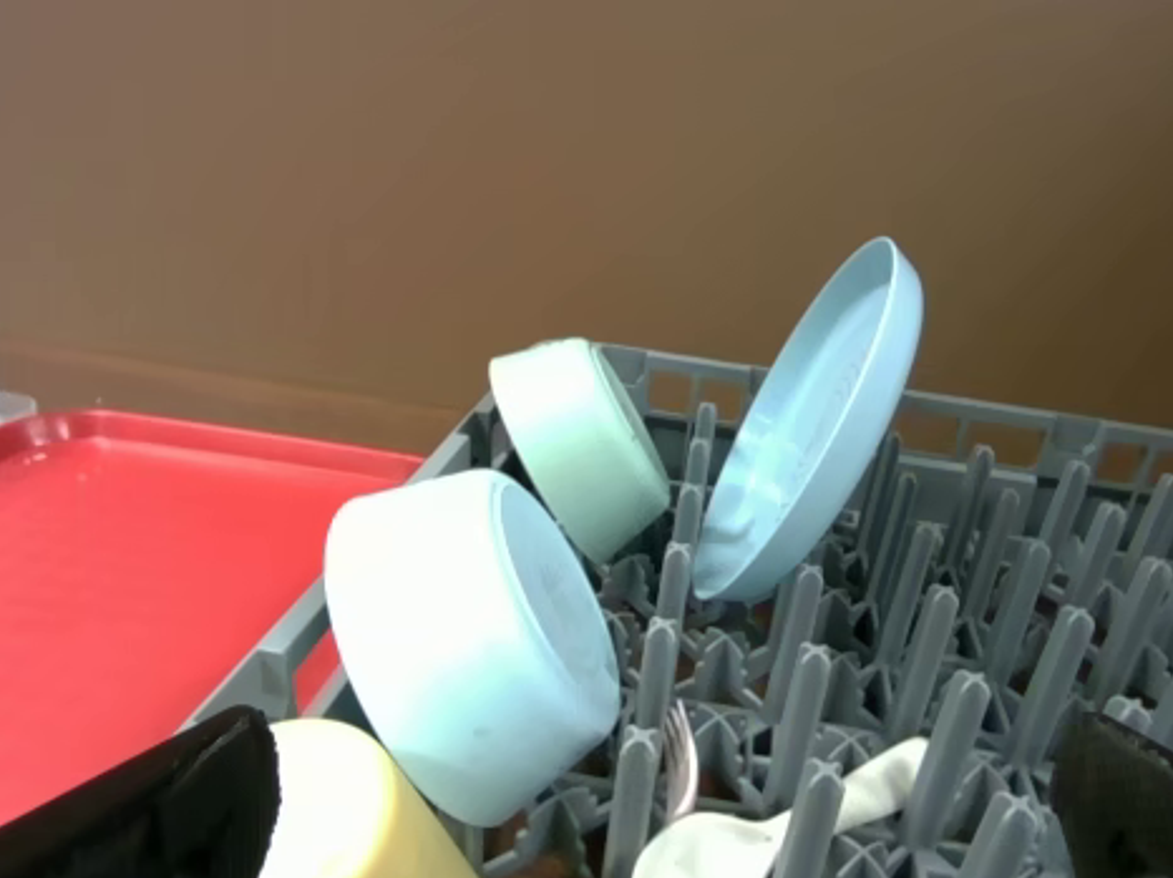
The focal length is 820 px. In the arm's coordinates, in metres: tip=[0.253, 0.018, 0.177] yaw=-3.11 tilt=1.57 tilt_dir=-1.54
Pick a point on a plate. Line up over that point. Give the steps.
Plate: at (806, 413)
Spot straight below the gripper: below the image
Error right in the image ≈ 0.079 m
Error up in the image ≈ 0.320 m
Image right, in the arm's axes = (cos(yaw), sin(yaw)) = (cos(-3.11), sin(-3.11)) = (-1.000, -0.032)
Image up, in the arm's axes = (-sin(yaw), cos(yaw)) = (0.032, -1.000)
Move = error right × image right + error up × image up = 0.079 × (-1.000, -0.032) + 0.320 × (0.032, -1.000) = (-0.069, -0.323) m
Goal = tip + move = (0.253, 0.018) + (-0.069, -0.323) = (0.184, -0.305) m
Distance to move = √((-0.069)² + (-0.323)²) = 0.330 m
Lined up already (within 0.02 m)? 0.330 ≥ 0.02, so no
